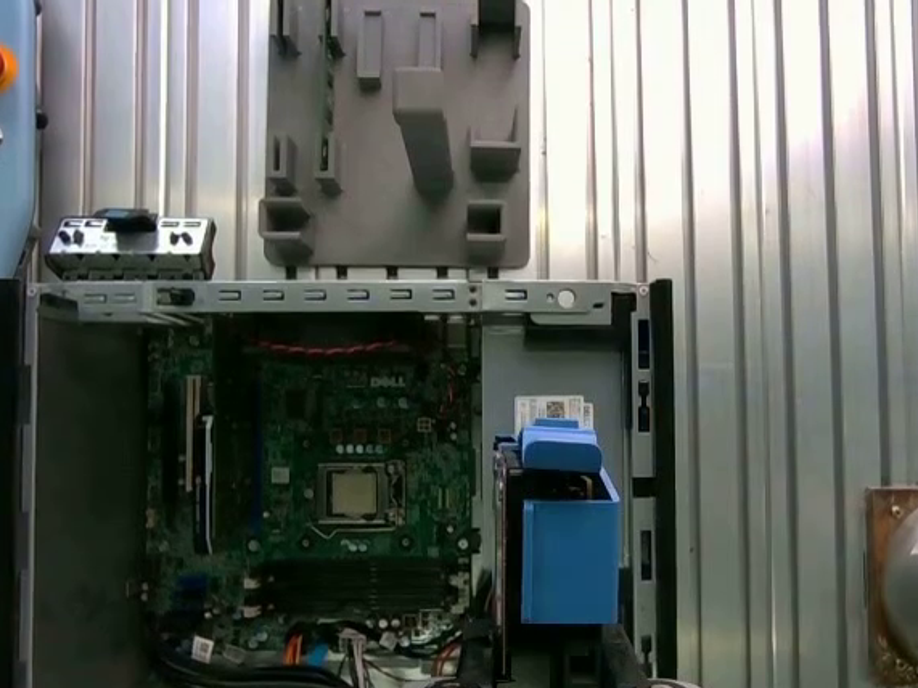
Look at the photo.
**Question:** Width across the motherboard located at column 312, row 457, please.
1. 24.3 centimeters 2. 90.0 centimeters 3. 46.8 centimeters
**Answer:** 1

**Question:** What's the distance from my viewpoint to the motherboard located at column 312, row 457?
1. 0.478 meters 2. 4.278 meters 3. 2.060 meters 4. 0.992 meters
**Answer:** 1

